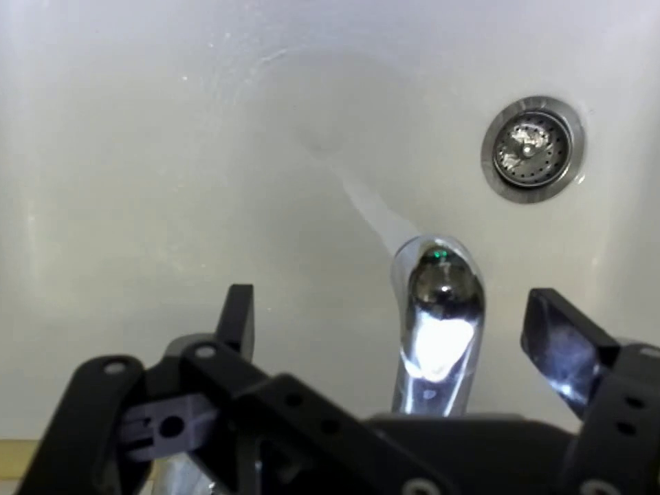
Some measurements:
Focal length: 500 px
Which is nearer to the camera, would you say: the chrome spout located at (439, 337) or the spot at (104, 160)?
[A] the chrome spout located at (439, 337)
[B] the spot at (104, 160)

[A]

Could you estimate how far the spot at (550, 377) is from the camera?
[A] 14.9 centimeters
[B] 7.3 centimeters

[A]

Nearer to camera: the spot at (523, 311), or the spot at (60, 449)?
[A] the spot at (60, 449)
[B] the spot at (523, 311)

[A]

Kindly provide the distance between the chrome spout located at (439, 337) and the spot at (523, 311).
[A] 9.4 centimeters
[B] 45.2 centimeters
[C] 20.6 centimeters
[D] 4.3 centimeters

[B]

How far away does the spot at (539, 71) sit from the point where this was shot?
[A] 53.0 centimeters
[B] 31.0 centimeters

[A]

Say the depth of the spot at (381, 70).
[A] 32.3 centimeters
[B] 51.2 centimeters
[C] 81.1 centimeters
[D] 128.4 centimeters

[B]

